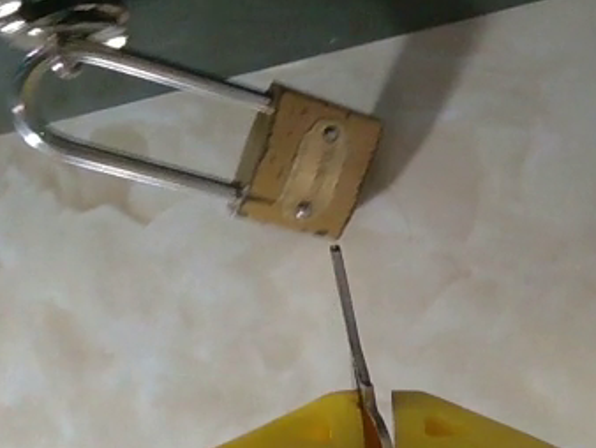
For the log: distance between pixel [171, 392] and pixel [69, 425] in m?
0.042 m
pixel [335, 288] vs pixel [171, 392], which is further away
pixel [171, 392]
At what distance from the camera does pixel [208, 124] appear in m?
0.187 m
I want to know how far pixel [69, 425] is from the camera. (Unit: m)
0.217 m
